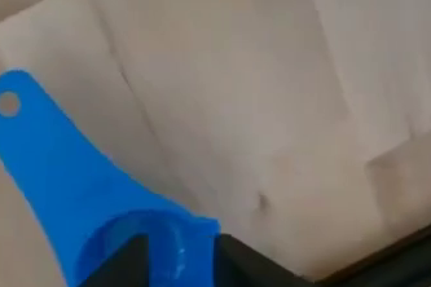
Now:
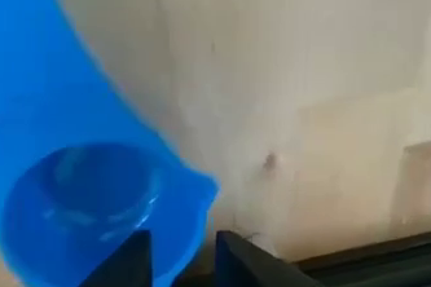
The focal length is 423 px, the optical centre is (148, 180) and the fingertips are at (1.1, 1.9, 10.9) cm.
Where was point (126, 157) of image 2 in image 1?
[151, 220]
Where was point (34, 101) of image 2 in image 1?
[81, 192]
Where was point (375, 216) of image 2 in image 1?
[369, 223]
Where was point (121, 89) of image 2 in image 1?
[133, 176]
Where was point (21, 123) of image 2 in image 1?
[72, 209]
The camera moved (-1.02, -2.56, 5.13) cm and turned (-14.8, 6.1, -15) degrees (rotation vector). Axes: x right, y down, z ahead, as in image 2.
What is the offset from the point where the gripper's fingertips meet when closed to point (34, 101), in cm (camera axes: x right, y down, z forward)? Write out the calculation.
In image 1: (81, 192)
Lens distortion: small
With the camera's turn undone = (81, 192) rotated by (14.8, -6.1, 15) degrees = (45, 56)
Parallax in y = 56 − 101 = -45 px
Pixels from centre = 56 − 180 = -124 px
Depth = (focal length × move down − pixels from centre × move ahead) ÷ parallax = (423 × (-2.56) − (-124) × 5.13) ÷ (-45) = (-1082.88 − (-636.12)) ÷ (-45) = -446.76 ÷ (-45) = 9.9 cm
Right of the camera = (x − centre x) × depth ÷ focal length = (34 − 148) × 9.9 ÷ 423 = -2.7 cm
Down from the camera = (y − centre y) × depth ÷ focal length = (101 − 180) × 9.9 ÷ 423 = -1.8 cm
From the fingertips = (right, down, depth) − fingertips = (-2.7, -1.8, 9.9) − (1.1, 1.9, 10.9) = (-3.8, -3.7, -1.0) cm
Between the fingers? no
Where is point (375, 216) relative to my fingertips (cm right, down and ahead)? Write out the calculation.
In image 1: (369, 223)
Lens distortion: small
With the camera's turn undone = (369, 223) rotated by (14.8, -6.1, 15) degrees = (310, 162)
Parallax in x = 310 − 375 = -65 px
Pixels from centre = 310 − 148 = 162 px
Depth = (focal length × move right − pixels from centre × move ahead) ÷ parallax = (423 × (-1.02) − 162 × 5.13) ÷ (-65) = (-431.46 − 831.06) ÷ (-65) = -1262.52 ÷ (-65) = 19.4 cm
Right of the camera ≈ 10.6 cm
Down from the camera ≈ 1.7 cm
From the fingertips = (right, down, depth) − fingertips = (10.6, 1.7, 19.4) − (1.1, 1.9, 10.9) = (9.5, -0.2, 8.5) cm
Between the fingers? no
